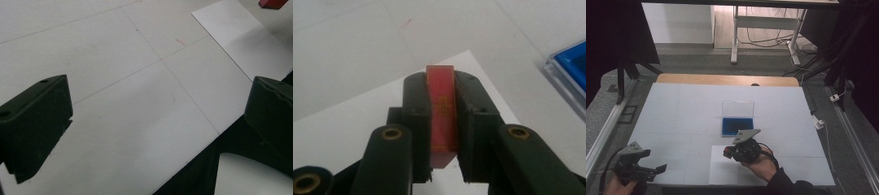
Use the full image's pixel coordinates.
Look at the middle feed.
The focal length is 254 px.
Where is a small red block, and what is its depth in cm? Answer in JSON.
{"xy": [441, 109], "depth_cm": 9.6}
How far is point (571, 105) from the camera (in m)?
0.17
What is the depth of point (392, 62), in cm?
20.5
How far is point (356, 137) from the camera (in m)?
0.18
